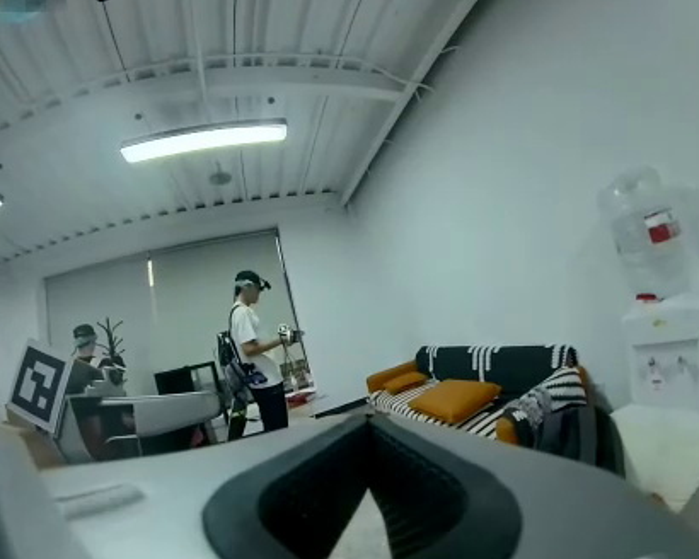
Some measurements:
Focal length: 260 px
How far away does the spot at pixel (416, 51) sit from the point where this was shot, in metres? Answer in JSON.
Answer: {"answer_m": 1.43}
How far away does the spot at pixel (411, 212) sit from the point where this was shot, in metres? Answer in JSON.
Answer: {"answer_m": 2.26}
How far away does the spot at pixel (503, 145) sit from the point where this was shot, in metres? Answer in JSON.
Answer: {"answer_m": 1.24}
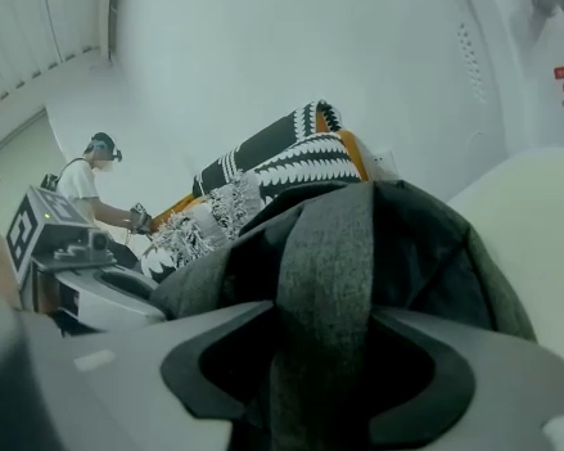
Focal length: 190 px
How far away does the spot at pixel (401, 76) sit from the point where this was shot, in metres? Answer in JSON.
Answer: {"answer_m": 0.33}
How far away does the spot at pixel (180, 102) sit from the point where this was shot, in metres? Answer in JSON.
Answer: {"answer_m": 1.09}
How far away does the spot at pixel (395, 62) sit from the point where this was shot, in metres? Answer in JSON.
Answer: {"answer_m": 0.32}
